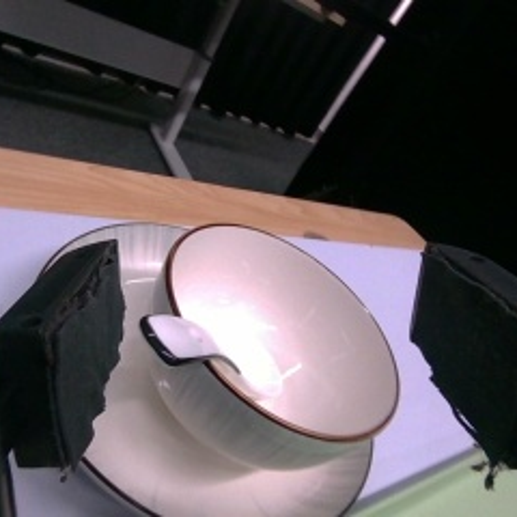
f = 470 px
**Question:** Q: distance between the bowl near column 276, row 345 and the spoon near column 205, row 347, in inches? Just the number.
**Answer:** 4.1

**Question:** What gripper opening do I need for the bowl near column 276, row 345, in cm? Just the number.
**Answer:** 10.1

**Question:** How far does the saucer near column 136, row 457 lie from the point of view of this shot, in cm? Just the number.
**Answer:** 18.8

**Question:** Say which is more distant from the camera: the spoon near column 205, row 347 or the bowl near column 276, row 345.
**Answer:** bowl

